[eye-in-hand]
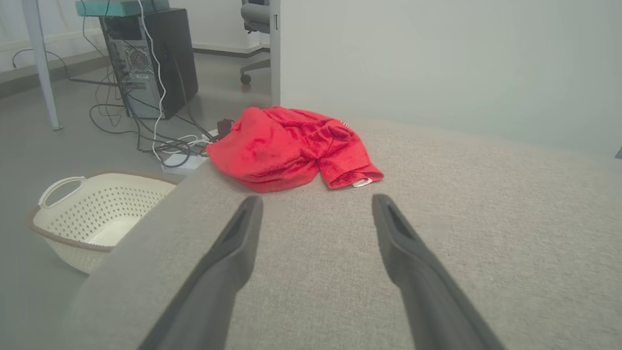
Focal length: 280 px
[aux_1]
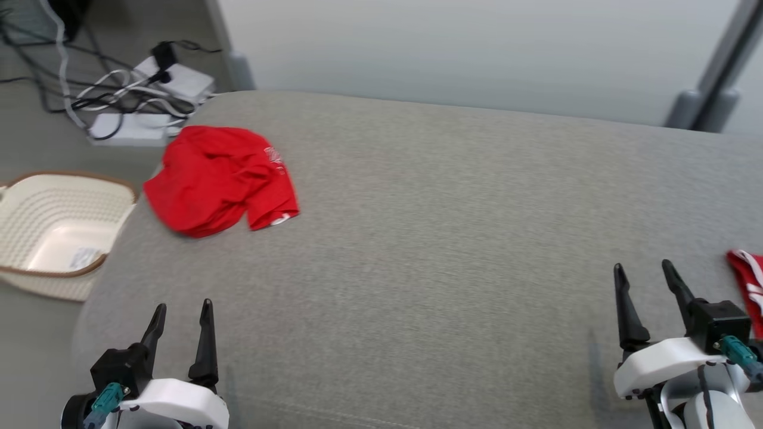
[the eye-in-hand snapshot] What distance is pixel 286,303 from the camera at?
Approximately 21.2 centimeters.
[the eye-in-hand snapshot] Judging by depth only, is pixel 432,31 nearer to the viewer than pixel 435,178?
No.
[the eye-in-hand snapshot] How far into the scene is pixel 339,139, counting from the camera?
Approximately 34.5 centimeters.
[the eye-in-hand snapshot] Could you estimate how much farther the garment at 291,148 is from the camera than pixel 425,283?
Approximately 23.6 centimeters.
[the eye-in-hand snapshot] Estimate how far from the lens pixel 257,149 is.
Approximately 32.5 centimeters.
